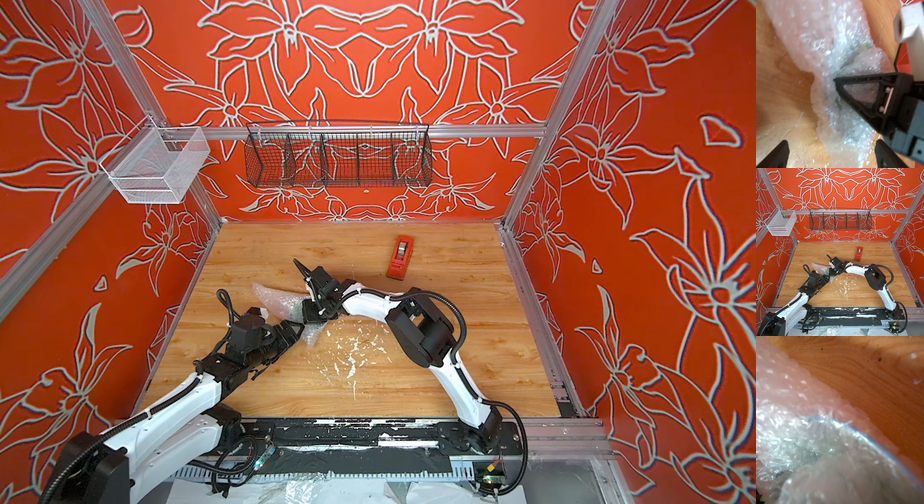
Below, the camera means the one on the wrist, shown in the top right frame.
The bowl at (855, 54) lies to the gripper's right.
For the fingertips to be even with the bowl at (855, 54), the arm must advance 0.079m.
